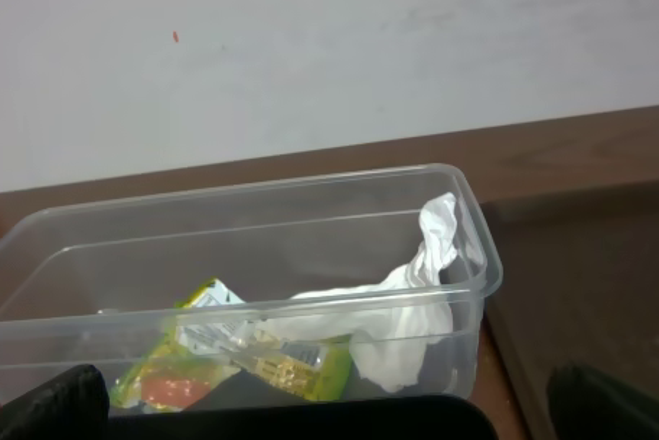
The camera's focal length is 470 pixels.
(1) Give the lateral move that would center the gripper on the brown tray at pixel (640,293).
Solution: 212 mm to the right.
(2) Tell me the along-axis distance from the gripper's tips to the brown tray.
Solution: 192 mm.
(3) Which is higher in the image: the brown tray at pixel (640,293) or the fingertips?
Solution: The brown tray at pixel (640,293).
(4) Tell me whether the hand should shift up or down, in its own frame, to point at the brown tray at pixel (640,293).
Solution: Down.
